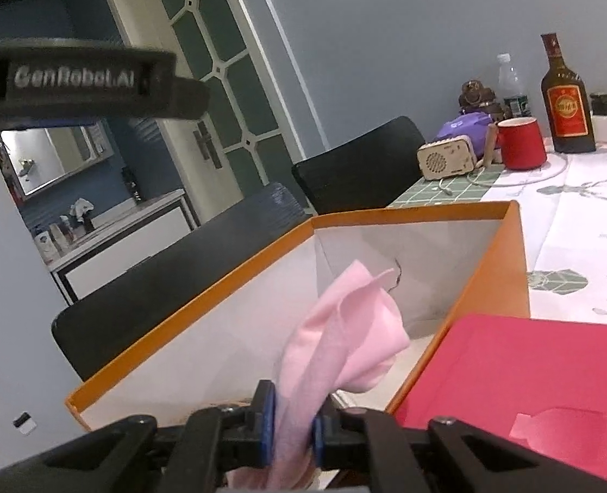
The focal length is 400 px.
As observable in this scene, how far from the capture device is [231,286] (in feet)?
1.098

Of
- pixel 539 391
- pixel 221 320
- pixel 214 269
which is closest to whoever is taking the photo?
pixel 539 391

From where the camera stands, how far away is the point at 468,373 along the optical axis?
13.3 cm

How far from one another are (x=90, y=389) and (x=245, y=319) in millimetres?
145

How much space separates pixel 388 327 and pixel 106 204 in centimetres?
233.0

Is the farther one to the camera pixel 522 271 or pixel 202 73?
pixel 202 73

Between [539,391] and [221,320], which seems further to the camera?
[221,320]

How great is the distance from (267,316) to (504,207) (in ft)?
0.722

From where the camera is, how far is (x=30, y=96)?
0.260 ft

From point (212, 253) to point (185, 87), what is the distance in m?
0.422

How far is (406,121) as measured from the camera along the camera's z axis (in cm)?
93.2

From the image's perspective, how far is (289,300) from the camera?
1.253ft

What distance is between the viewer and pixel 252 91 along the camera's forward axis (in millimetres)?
1540

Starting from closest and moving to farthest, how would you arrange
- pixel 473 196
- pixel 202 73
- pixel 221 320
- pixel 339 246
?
pixel 221 320 < pixel 339 246 < pixel 473 196 < pixel 202 73

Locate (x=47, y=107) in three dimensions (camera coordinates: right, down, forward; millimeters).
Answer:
(-64, -37, 85)

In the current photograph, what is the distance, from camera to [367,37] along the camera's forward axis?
101.8cm

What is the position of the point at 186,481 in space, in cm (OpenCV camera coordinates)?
(-2.0, 4.0, 5.9)

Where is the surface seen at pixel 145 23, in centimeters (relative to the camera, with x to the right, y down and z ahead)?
(-75.2, -111.7, 167.3)

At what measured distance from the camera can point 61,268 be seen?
1.509 m

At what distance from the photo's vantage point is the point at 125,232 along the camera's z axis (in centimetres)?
172.3

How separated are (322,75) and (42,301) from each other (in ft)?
4.391

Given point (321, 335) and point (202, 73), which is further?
point (202, 73)

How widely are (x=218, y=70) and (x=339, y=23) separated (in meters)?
0.736
